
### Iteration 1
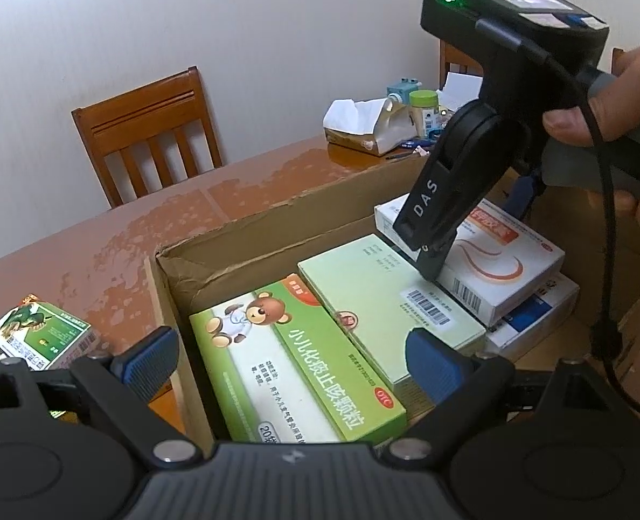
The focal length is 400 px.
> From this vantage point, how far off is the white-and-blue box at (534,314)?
250 mm

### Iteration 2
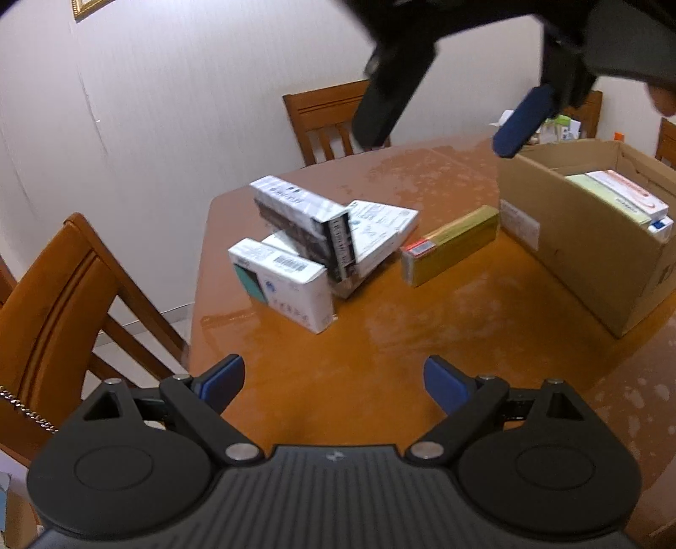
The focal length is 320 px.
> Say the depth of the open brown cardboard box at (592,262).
214 mm
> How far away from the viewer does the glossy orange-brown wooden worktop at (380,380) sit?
235 mm
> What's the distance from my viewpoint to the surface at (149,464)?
49 mm
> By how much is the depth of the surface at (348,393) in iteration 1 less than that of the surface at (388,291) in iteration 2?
98 mm

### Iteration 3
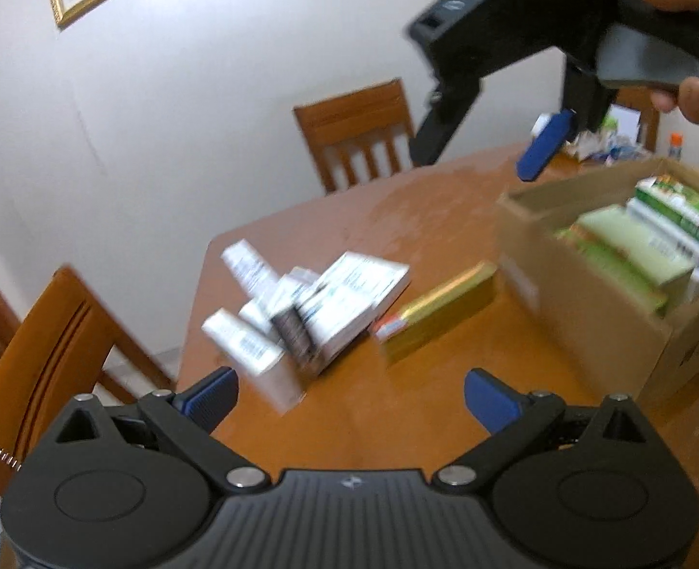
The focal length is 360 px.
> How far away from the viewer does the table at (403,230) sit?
515 mm
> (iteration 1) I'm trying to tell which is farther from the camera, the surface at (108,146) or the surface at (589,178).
The surface at (108,146)
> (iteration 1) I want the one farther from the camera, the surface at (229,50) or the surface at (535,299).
The surface at (229,50)
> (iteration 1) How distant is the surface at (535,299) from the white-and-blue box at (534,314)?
14 mm
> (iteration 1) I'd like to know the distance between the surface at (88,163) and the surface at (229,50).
534 mm
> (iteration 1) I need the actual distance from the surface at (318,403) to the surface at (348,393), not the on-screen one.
17 mm
